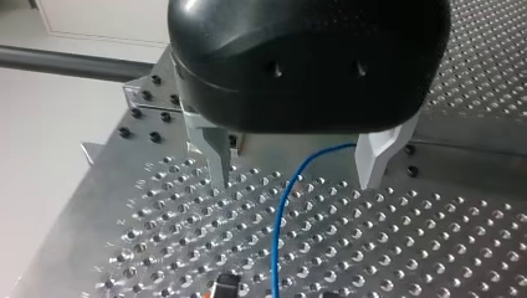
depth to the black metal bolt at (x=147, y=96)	0.400 m
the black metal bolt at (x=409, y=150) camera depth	0.364 m
